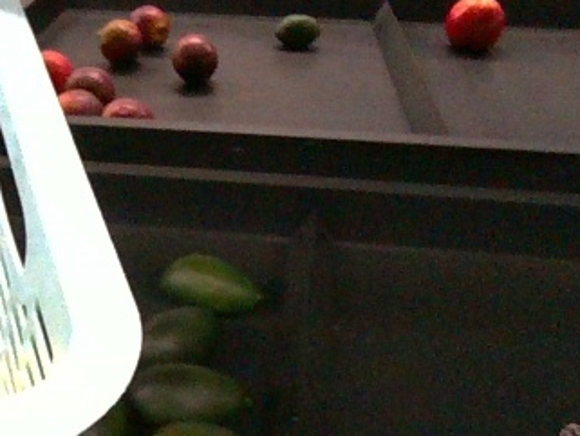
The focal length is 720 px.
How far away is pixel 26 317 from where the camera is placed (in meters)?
0.242

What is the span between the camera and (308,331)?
2.186 feet

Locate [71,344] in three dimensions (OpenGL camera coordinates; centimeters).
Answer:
(-5.5, -3.2, -17.4)

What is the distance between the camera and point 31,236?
0.225 metres

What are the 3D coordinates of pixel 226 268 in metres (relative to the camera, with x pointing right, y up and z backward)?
(-0.060, -0.048, -0.679)

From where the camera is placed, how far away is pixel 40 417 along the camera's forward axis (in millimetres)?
154

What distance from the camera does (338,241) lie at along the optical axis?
2.755ft

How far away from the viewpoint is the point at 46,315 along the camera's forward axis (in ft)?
0.686

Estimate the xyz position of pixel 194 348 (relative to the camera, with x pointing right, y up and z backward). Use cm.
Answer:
(-7.5, -10.2, -55.6)

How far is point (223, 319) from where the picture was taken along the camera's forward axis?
66.5 centimetres

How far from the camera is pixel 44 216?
0.690ft

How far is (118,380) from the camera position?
0.167 meters
